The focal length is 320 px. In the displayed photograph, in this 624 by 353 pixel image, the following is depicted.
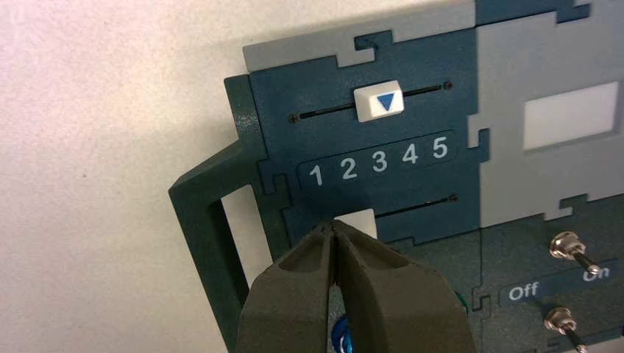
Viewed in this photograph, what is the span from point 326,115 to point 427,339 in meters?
0.095

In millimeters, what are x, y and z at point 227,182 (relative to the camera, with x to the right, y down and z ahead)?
(-37, 2, 142)

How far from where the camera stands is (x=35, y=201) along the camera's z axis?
0.218m

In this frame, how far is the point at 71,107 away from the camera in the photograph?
202 millimetres

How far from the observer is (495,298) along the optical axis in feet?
0.602

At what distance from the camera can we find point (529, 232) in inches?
6.77

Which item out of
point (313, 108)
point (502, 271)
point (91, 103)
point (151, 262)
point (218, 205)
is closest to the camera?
point (313, 108)

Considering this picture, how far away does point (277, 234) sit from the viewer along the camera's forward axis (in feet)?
0.501

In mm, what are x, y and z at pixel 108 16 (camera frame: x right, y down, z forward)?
(-122, -98, 189)

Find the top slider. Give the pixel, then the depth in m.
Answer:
[377,100], 0.123 m

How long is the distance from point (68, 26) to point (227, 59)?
93 mm

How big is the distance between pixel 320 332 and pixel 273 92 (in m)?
0.096

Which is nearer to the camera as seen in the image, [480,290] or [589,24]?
[589,24]

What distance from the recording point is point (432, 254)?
16.8cm

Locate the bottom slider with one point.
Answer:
[360, 220]

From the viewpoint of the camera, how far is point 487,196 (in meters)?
0.161

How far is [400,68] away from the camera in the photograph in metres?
0.136

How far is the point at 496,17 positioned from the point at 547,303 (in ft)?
0.549

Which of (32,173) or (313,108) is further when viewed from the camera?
(32,173)
